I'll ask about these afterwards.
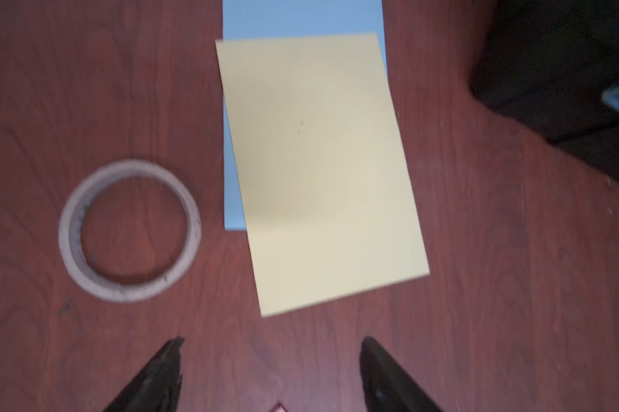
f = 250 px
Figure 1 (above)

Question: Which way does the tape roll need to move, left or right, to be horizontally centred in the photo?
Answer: right

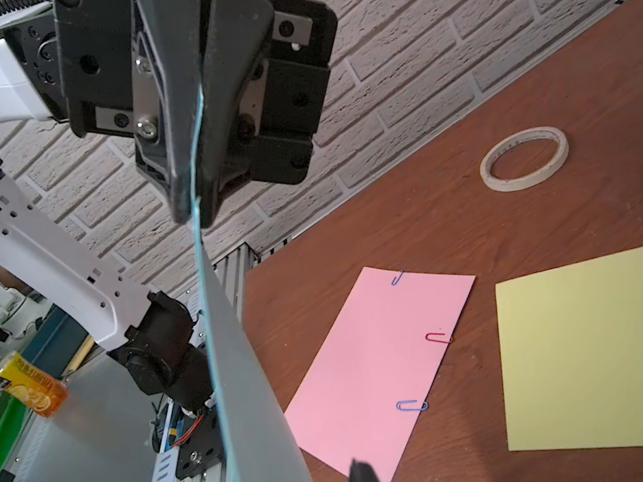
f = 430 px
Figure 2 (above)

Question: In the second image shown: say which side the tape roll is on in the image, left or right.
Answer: right

